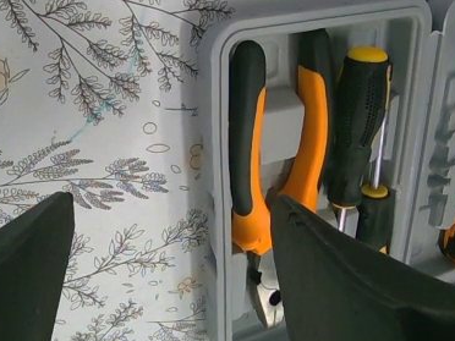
Counting pixel columns from the left edge, does the screwdriver @ (365,81) come after the middle column? Format: JSON
Answer:
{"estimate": "yes"}
To set a cup down right next to the screwdriver @ (365,81), which side of the image should it go on, left or right? Format: JSON
Answer:
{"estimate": "right"}
